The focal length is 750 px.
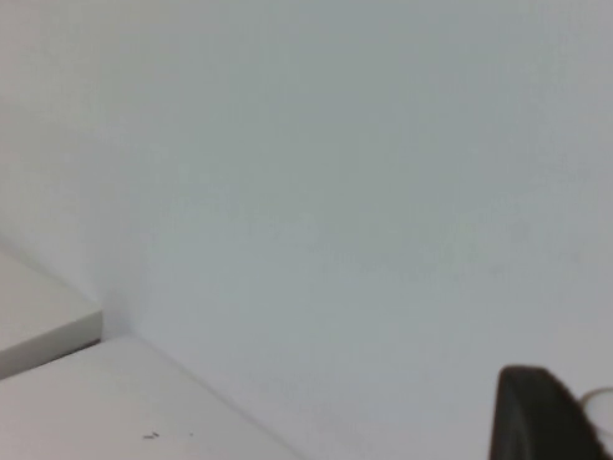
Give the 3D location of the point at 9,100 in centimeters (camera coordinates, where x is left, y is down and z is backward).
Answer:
(23.9, -10.5, -60.2)

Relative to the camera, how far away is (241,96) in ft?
1.485

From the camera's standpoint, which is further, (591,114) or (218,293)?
(218,293)

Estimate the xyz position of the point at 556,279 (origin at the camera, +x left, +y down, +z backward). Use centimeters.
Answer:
(-11.9, 2.4, -36.5)

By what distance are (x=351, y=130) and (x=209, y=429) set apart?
0.800 ft

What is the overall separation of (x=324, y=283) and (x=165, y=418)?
0.166 meters

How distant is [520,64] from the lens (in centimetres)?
34.7

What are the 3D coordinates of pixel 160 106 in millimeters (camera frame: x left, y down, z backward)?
(98, -83, -499)

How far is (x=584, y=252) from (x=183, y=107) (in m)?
0.262

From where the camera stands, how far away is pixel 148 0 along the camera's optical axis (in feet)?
1.554

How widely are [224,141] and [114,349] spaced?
0.220 m

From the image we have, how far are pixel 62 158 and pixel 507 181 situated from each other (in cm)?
36.1

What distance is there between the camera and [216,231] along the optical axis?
0.503m

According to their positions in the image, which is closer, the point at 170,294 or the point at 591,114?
the point at 591,114

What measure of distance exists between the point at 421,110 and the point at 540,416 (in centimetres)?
30.0

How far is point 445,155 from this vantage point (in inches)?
15.05

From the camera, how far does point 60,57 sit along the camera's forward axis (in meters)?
0.546

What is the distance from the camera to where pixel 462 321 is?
0.405 meters

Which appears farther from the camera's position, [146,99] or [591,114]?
[146,99]

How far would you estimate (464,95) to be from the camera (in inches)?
14.46

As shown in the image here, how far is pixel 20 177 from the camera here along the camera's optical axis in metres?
0.628
